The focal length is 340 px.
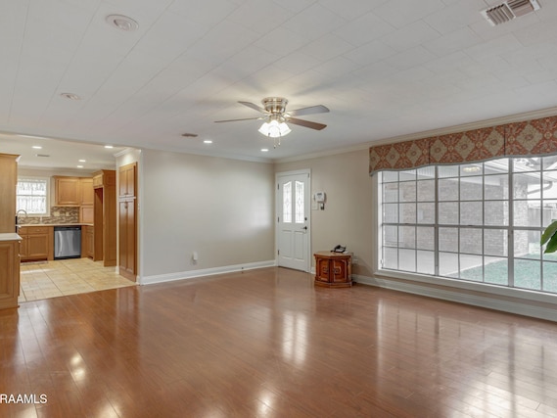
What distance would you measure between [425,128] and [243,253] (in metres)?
4.28

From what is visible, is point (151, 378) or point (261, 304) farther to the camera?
point (261, 304)

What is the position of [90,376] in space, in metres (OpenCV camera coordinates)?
(-1.48, 1.32, 2.65)

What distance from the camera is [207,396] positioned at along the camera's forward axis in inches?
94.2

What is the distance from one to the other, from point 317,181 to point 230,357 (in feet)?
14.5

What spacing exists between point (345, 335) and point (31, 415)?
2684 millimetres

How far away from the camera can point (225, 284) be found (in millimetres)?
5951

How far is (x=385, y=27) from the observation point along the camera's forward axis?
2224mm

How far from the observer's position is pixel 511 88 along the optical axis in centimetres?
336

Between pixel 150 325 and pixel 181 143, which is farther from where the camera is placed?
pixel 181 143

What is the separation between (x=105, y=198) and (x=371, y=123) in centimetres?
608

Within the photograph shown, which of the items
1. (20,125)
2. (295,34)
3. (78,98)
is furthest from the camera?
(20,125)

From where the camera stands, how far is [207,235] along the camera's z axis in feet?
22.1

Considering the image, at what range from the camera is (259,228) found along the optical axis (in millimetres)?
7607

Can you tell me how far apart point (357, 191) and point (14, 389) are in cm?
524

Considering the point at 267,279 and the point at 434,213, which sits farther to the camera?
the point at 267,279

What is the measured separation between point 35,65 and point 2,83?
0.67 m

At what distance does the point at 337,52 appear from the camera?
8.35 feet

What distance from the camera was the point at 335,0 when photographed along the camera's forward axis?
1923 millimetres

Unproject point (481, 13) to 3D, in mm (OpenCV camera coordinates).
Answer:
(1224, -1184, 2079)

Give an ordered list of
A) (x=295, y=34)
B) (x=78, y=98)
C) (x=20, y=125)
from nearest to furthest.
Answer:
(x=295, y=34)
(x=78, y=98)
(x=20, y=125)

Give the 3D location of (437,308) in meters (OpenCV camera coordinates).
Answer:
(2.10, 1.33, 4.55)

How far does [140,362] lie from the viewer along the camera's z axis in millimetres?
2909
